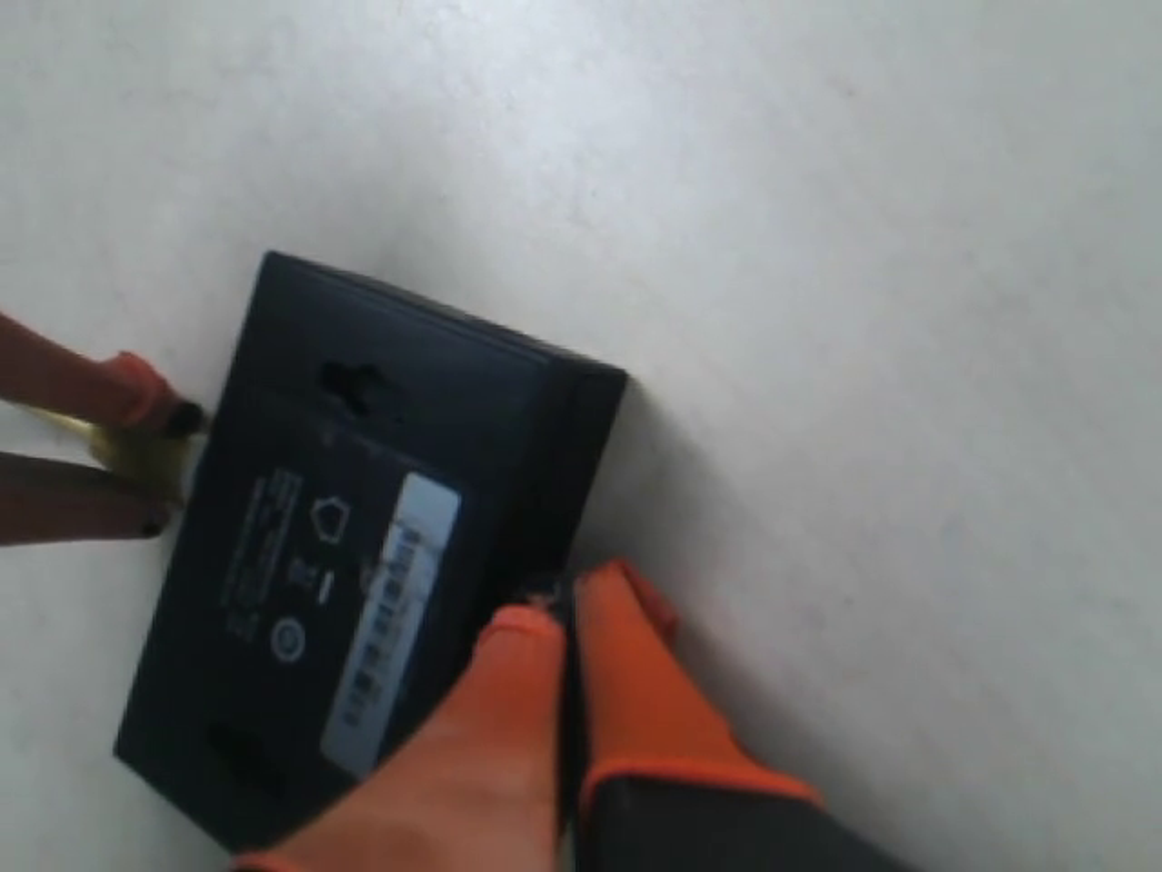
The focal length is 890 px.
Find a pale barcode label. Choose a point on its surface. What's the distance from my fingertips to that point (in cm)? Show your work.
Where the fingertips would meet: pixel (575, 640), depth: about 12.0 cm
Pale barcode label: pixel (402, 585), depth: about 11.0 cm
Forward = object depth - fingertip depth = 11.0 - 12.0 = -1.0 cm
Right of the fingertips: about -2.1 cm
Down from the fingertips: about -0.9 cm
Straight-line distance = sqrt(forward^2 + right^2 + down^2) = sqrt((-1.0)^2 + (-2.1)^2 + (-0.9)^2) = 2.5 cm
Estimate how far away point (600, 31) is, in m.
0.14
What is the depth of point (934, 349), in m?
0.11
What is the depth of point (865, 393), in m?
0.12
